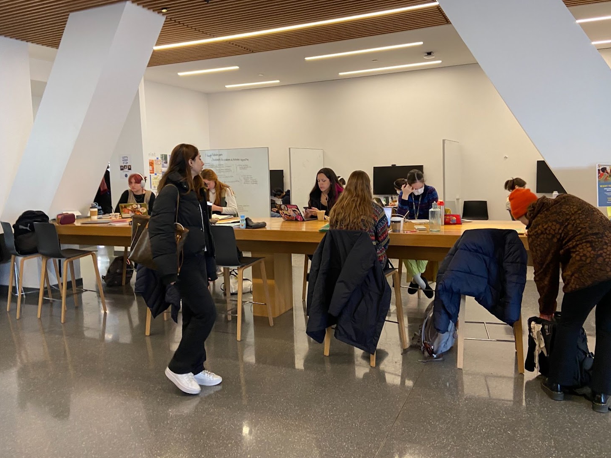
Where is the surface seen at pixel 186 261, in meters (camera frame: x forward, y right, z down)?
(3.02, -0.70, 0.19)

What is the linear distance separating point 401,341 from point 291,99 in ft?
25.8

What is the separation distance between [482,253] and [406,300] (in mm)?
1996

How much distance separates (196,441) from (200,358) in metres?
0.63

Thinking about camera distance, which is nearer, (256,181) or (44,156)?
(44,156)

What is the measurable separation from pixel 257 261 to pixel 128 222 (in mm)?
1833

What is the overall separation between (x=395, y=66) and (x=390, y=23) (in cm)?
324

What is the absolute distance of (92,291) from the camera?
579 centimetres

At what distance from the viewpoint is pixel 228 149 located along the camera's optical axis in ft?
24.3

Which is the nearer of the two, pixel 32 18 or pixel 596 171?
pixel 596 171

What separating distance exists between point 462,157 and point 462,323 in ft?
21.9

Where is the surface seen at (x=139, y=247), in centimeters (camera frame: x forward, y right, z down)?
(301, -98, 11)

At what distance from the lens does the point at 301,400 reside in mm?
3034

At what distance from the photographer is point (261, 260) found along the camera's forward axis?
4.45 m

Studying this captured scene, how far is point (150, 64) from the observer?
8127mm

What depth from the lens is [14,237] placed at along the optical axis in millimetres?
5100

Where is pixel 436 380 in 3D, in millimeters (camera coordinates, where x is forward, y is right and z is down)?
(3267, 827, 955)

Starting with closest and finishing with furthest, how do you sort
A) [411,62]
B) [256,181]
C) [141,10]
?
[141,10]
[256,181]
[411,62]

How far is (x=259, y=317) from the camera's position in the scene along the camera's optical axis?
470 cm

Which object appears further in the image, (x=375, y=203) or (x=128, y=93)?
(x=128, y=93)

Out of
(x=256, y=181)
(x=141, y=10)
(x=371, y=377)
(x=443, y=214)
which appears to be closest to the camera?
(x=371, y=377)

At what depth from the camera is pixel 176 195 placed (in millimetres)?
2933

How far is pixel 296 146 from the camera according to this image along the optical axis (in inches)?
428
